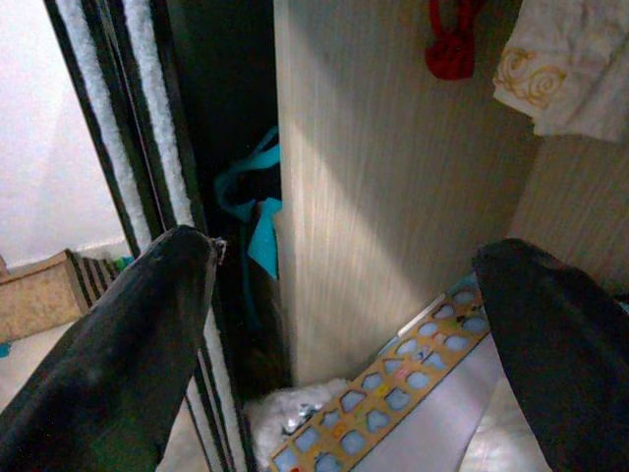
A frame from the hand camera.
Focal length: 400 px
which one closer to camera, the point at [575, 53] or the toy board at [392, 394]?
point at [575, 53]
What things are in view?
Yellowish board with cutouts, red pouch, white cloth, teal strap, wooden panels, cardboard box, gripper fingers.
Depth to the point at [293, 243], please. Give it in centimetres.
41.3
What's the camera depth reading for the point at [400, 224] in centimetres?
46.8
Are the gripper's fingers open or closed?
The gripper's fingers are open, with a wide gap between them.
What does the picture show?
Two dark gripper fingers reach toward a wooden cabinet interior holding a long board with shaped cutouts, a red pouch and some cloth.
